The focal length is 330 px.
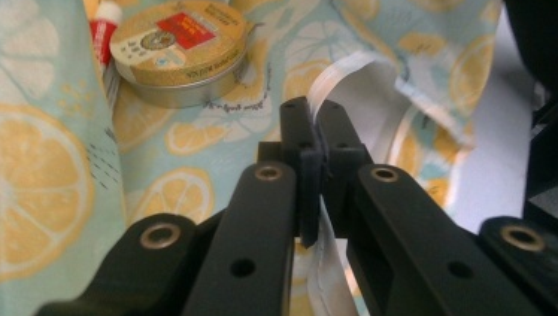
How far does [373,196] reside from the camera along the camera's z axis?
6.9cm

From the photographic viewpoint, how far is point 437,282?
0.047m

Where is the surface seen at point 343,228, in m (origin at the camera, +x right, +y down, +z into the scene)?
(0.018, 0.019, 0.089)

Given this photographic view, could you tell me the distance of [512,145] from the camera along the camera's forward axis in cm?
25.1

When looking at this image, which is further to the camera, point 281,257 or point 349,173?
point 349,173

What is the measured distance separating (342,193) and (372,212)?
1.7cm

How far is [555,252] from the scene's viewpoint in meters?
0.055

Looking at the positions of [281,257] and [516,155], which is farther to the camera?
[516,155]

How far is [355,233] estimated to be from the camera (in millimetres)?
82

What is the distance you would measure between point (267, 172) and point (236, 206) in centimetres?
1.6

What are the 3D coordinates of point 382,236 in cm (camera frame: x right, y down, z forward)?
(2.0, 1.5, 6.3)

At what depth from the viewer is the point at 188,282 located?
0.182 ft

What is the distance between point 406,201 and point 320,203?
0.085 ft

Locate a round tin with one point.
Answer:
(179, 49)

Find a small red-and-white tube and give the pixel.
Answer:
[105,35]

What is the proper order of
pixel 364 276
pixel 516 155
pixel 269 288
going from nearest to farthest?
pixel 269 288 < pixel 364 276 < pixel 516 155

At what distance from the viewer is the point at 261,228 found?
2.39 inches

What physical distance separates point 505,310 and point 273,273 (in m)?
0.032

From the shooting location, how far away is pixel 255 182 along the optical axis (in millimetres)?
75
